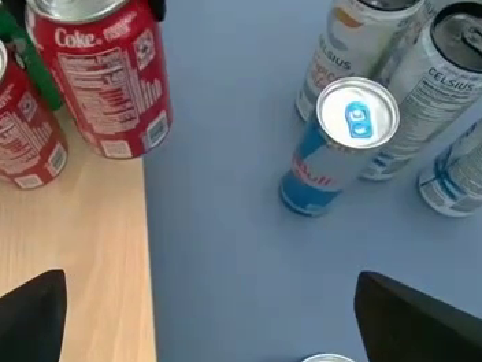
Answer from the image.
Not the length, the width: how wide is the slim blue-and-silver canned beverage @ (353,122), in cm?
Roughly 4.8 cm.

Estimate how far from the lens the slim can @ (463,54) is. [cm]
26.8 cm, roughly.

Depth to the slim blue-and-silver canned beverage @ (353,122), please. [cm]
Looks like 27.9 cm.

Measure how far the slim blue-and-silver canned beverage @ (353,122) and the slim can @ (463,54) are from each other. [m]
It's about 0.076 m.

